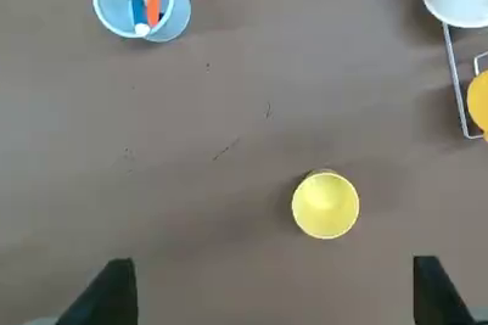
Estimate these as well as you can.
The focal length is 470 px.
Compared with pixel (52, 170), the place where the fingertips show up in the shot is lower.
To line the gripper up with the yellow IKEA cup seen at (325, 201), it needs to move 1.3in to the right.
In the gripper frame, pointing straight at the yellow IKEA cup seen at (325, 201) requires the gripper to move down.
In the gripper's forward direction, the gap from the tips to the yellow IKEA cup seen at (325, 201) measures 16.2in.
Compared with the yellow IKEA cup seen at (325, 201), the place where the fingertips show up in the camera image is lower.
